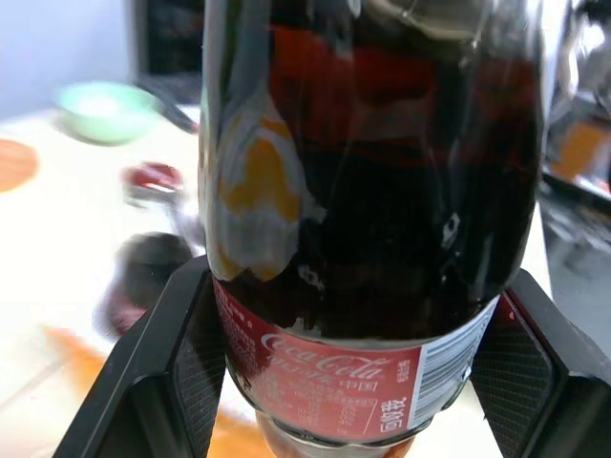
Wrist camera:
Prompt: Quick one: depth of the point at [489, 361]?
1. 11.0 cm 2. 7.1 cm
Response: 2.

Prompt: Which of the two, the point at [26, 377] or the point at [281, 425], is further from the camera?
1. the point at [26, 377] 2. the point at [281, 425]
Response: 1.

Prompt: the depth at the point at [495, 353]?
1. 3.8 cm 2. 2.1 cm 3. 7.0 cm
Response: 3.

Prompt: Is it the point at [473, 343] or the point at [18, 176] that's closer to the camera?
1. the point at [18, 176] 2. the point at [473, 343]
Response: 2.

